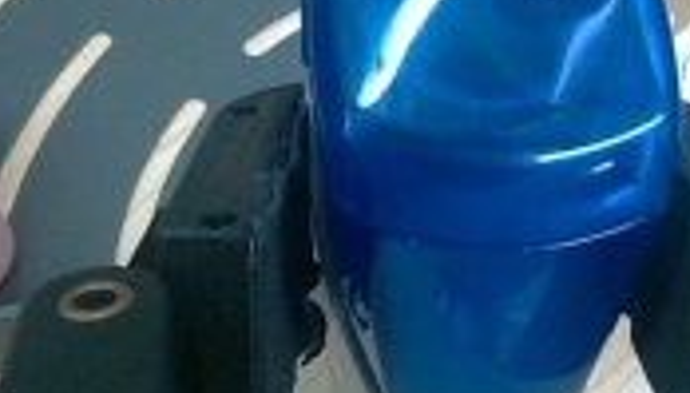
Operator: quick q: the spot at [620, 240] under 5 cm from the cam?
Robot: No
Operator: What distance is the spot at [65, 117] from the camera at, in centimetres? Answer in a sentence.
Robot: The spot at [65, 117] is at a depth of 25.9 cm.
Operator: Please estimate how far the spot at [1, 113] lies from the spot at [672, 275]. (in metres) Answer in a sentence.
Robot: The spot at [672, 275] lies at a distance from the spot at [1, 113] of about 0.222 m.
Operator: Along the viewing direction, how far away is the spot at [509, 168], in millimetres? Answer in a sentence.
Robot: The spot at [509, 168] has a depth from the camera of 75 mm.
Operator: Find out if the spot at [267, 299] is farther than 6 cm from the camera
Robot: Yes
